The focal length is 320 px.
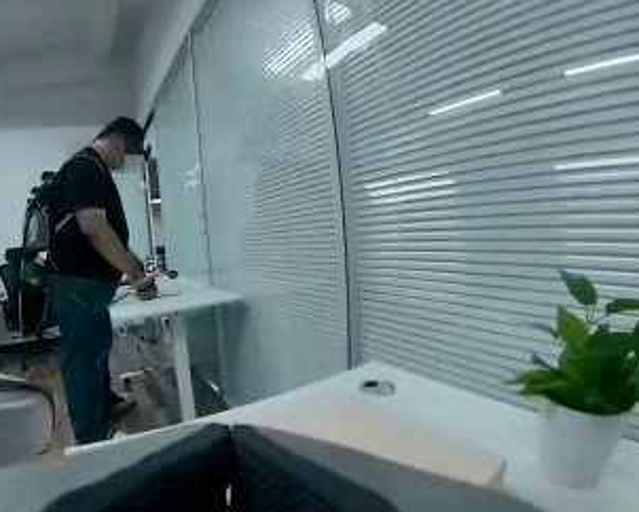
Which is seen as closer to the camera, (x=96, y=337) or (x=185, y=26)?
(x=96, y=337)

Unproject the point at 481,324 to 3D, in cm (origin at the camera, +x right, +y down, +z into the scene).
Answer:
(34.6, 14.0, 66.8)

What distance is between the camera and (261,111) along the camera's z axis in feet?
4.049

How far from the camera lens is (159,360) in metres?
2.196

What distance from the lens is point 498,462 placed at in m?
0.342

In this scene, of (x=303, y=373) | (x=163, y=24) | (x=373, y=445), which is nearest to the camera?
(x=373, y=445)

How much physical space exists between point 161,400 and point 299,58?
2099 millimetres

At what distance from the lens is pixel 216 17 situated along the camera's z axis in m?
1.459

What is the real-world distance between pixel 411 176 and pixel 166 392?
6.837 ft

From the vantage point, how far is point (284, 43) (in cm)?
106.3

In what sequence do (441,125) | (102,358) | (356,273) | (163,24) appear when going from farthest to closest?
1. (163,24)
2. (102,358)
3. (356,273)
4. (441,125)

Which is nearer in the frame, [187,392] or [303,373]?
[303,373]

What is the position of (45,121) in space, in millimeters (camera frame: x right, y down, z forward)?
(-3091, -1666, 2683)

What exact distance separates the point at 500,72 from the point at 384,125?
308mm

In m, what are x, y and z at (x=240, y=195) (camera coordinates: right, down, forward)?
(-0.362, -0.287, 1.449)

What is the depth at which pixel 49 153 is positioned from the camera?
273.0 centimetres

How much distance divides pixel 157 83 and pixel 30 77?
2054 mm

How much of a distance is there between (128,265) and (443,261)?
1.304 m

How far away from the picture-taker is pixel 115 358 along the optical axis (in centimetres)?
239.8

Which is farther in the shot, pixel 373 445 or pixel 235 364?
pixel 235 364

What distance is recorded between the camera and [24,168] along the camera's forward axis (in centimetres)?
254.1

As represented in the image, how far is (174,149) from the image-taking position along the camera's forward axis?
2.220 metres

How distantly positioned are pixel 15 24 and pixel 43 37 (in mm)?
376
